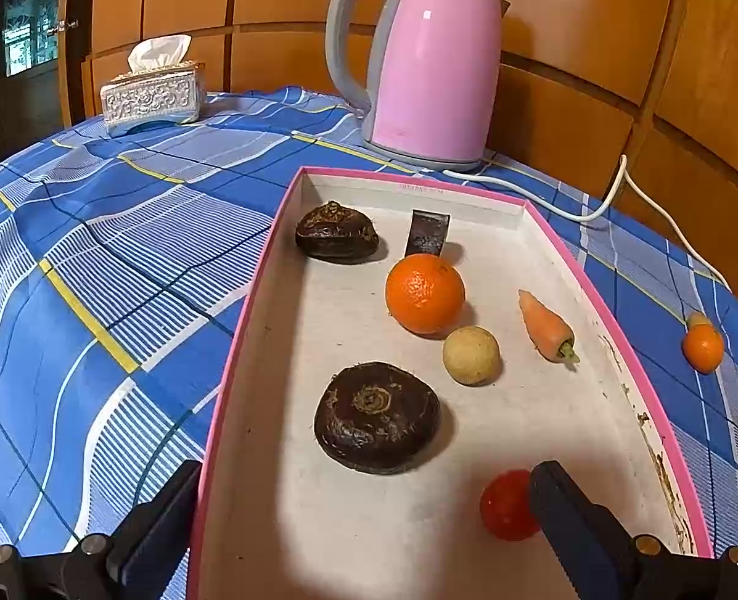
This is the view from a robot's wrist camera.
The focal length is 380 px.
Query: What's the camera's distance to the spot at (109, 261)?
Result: Roughly 0.214 m from the viewpoint.
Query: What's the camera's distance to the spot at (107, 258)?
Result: Roughly 0.216 m from the viewpoint.
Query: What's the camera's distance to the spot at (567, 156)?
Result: Roughly 0.468 m from the viewpoint.
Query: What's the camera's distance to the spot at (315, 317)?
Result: Roughly 0.191 m from the viewpoint.
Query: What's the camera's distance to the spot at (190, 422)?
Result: Roughly 0.136 m from the viewpoint.
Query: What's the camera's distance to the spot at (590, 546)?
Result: Roughly 0.060 m from the viewpoint.
